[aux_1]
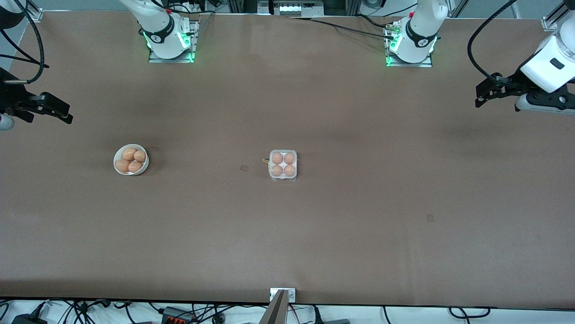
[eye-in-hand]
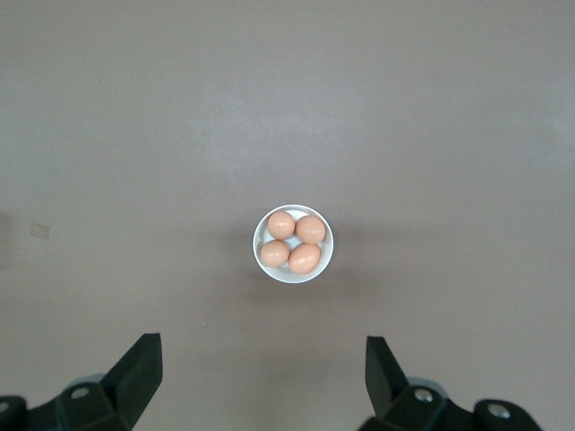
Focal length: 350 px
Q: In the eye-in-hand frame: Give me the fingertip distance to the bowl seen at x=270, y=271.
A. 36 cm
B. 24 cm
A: A
